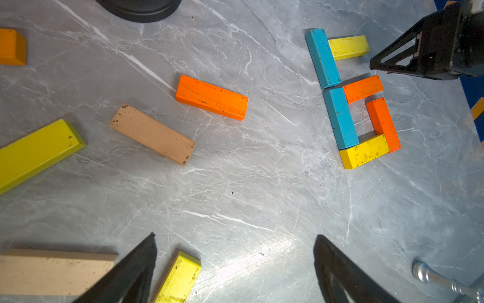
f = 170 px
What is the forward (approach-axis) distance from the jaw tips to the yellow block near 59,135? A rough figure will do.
Close to 9 cm.
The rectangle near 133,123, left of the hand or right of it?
Confirmed: left.
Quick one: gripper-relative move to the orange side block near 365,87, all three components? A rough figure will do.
The orange side block near 365,87 is 22 cm right, 5 cm up and 24 cm forward.
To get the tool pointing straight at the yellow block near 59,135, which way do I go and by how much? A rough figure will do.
17 cm left and 2 cm up should do it.
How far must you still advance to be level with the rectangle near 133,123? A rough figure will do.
I'd say 11 cm.
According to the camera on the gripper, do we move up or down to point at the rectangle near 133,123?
Shift up, then it points at the rectangle near 133,123.
